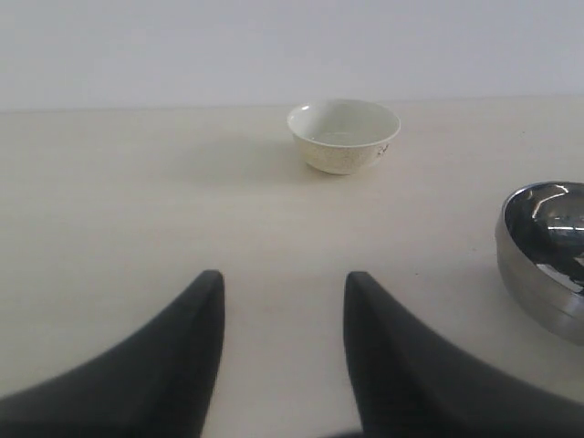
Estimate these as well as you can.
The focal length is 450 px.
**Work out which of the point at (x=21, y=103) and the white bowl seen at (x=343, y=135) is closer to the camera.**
The white bowl seen at (x=343, y=135).

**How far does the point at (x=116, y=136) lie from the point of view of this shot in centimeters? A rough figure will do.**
60 cm.

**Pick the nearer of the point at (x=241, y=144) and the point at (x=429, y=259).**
The point at (x=429, y=259).

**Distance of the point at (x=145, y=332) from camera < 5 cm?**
No.

